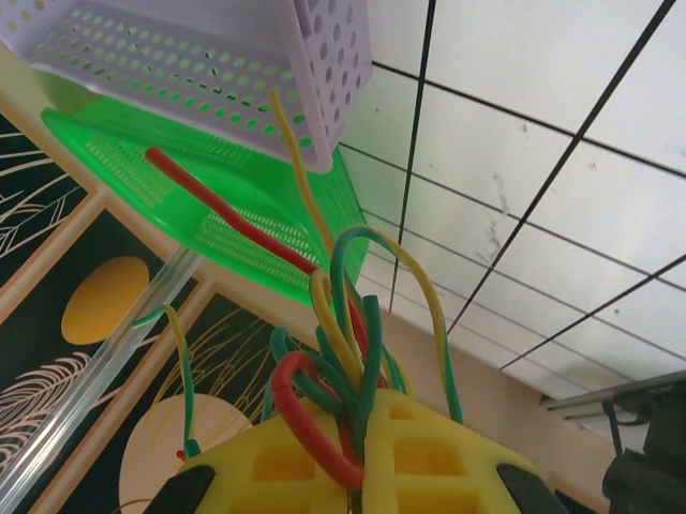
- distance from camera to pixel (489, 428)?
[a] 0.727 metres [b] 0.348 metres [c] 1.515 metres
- a
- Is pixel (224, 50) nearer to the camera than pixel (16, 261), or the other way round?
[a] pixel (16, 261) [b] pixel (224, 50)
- b
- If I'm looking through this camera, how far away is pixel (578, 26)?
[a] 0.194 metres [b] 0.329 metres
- a
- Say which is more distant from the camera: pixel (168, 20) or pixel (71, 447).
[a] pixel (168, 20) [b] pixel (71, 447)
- b
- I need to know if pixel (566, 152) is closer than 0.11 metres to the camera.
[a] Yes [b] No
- b
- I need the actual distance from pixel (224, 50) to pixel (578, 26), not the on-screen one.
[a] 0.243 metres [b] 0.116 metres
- a
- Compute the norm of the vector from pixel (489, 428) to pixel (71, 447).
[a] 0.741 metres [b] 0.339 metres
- a
